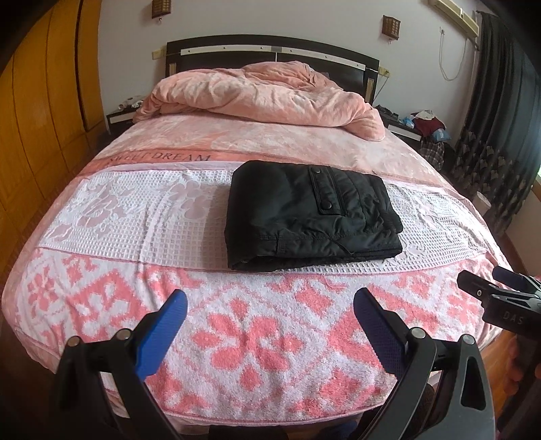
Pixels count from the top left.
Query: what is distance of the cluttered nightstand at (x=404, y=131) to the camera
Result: roughly 1.554 meters
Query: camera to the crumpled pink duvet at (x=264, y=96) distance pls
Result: roughly 0.828 meters
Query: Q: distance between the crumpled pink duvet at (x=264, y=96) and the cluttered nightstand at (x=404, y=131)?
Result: roughly 1.544 meters
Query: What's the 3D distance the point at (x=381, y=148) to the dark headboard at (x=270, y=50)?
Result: roughly 1.333 meters
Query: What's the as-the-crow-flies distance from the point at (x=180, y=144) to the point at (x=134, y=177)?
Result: roughly 0.238 meters
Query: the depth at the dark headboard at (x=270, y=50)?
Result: roughly 1.309 meters
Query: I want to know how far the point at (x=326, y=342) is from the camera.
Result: roughly 0.263 meters
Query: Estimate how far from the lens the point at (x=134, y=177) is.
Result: roughly 0.496 meters
